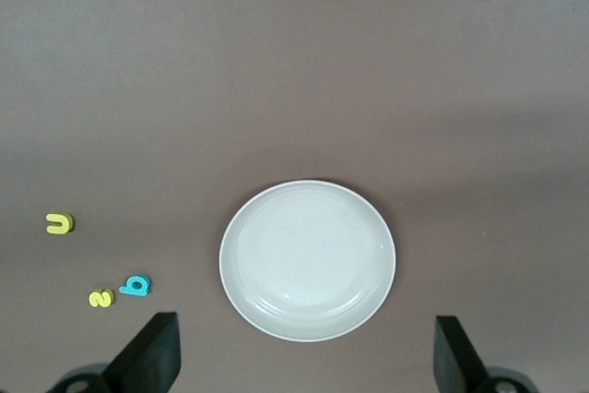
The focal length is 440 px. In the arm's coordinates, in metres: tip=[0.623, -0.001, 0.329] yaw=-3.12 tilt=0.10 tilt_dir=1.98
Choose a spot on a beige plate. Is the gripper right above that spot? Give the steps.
Beige plate: pixel (308, 259)
Going straight down, the gripper lands at: (315, 157)
Error right in the picture ≈ -0.011 m
Error up in the picture ≈ -0.123 m
Picture right, in the arm's axes = (cos(yaw), sin(yaw)) = (cos(-3.12), sin(-3.12)) = (-1.000, -0.022)
Picture up, in the arm's axes = (-sin(yaw), cos(yaw)) = (0.022, -1.000)
Move = error right * picture right + error up * picture up = -0.011 * (-1.000, -0.022) + (-0.123) * (0.022, -1.000) = (0.008, 0.123) m
Goal = tip + move = (0.623, -0.001) + (0.008, 0.123) = (0.631, 0.122) m
Distance to move = sqrt(0.008^2 + 0.123^2) = 0.123 m
Lined up (within 0.02 m)? 0.123 >= 0.02, so no
